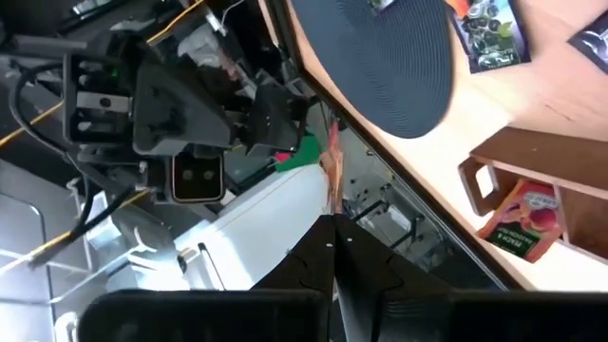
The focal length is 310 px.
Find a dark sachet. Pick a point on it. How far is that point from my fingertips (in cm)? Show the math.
Where the fingertips would meet: pixel (335, 229), depth ≈ 11.0 cm
Dark sachet: pixel (486, 22), depth ≈ 24.5 cm
Forward = object depth − fingertip depth = 24.5 − 11.0 = 13.5 cm
Right of the fingertips ≈ 13.5 cm
Down from the fingertips ≈ -14.2 cm
Distance = √(forward² + right² + down²) = √(13.5² + 13.5² + (-14.2)²) = 23.8 cm
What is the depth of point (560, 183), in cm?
22.7
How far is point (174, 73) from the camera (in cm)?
19.6
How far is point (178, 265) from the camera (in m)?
3.692
